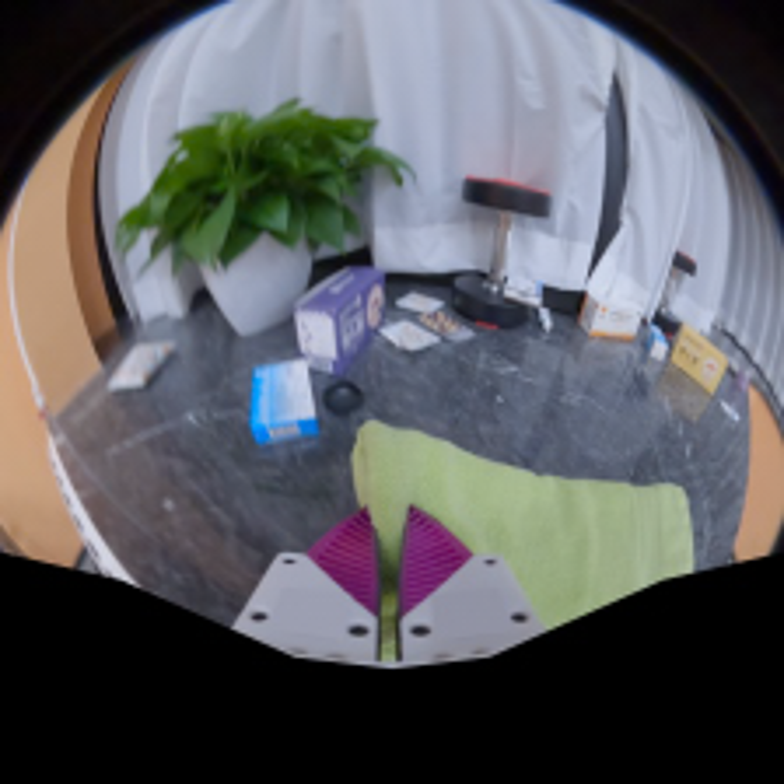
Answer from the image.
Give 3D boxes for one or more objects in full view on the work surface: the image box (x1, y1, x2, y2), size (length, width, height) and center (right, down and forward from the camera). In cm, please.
- blue box: [248, 360, 318, 444], [10.6, 7.6, 2.6], [-12.9, 1.2, 34.9] cm

